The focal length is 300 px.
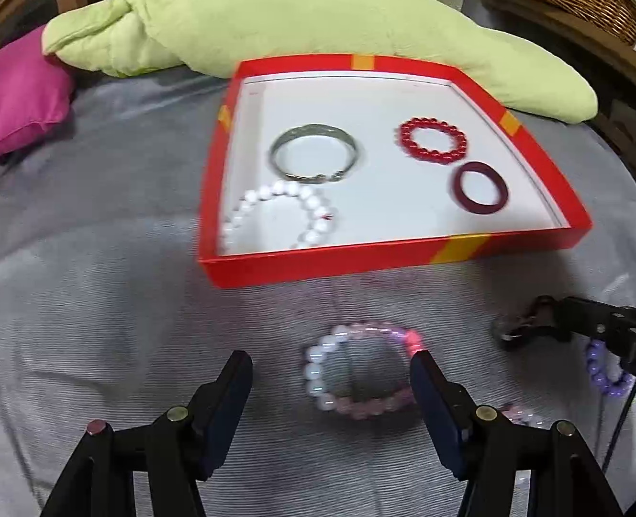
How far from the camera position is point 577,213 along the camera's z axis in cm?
16.2

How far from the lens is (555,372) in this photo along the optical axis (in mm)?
120

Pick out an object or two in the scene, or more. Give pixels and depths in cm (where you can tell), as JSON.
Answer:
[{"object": "red box", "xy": [377, 263], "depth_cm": 15.2}, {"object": "grey bedspread", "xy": [90, 287], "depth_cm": 14.8}, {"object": "pink-and-white bead bracelet", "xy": [358, 368]}]

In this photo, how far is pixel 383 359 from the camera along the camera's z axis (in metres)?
0.130

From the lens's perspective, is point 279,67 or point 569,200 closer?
point 569,200

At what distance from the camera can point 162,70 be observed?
0.290 m

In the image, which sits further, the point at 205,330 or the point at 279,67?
the point at 279,67

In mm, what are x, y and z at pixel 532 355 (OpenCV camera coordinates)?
(122, 53, 127)

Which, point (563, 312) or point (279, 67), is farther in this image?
point (279, 67)

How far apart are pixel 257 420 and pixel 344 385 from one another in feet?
0.141

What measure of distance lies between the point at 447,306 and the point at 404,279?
28 mm

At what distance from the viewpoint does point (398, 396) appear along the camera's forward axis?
0.120 m

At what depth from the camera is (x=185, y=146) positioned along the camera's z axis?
0.230 m

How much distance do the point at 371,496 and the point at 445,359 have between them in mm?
75

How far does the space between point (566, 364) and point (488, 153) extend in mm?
187

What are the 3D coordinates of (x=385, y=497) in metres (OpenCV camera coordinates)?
(0.029, 0.102, 0.093)

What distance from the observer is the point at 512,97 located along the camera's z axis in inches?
11.80

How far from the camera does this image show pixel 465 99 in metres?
0.284
